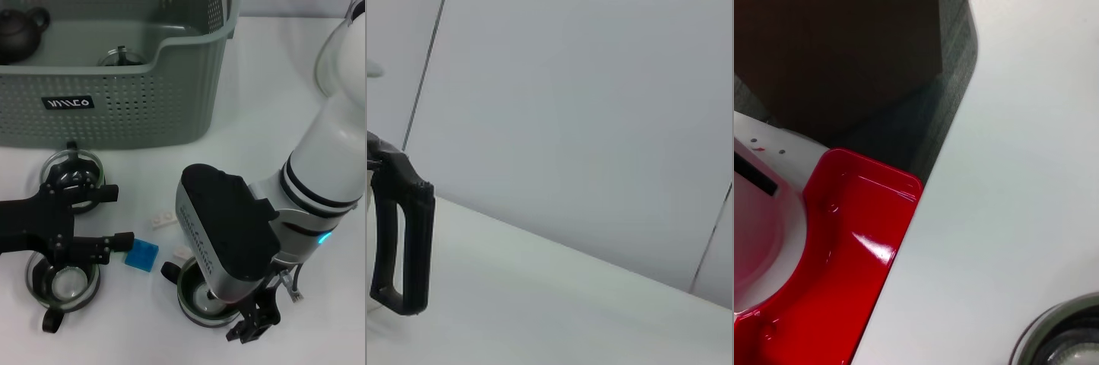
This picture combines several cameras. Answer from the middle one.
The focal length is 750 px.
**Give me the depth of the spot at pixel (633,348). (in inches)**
The camera is 25.0 inches from the spot at pixel (633,348).

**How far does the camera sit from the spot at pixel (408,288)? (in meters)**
Roughly 0.492 meters from the viewpoint.

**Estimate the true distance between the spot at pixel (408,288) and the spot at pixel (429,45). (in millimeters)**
Straight line: 468 millimeters.

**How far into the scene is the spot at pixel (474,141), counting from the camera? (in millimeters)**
About 906 millimeters from the camera.

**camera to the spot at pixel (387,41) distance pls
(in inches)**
The spot at pixel (387,41) sits about 33.6 inches away.

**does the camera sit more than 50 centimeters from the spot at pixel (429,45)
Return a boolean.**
true

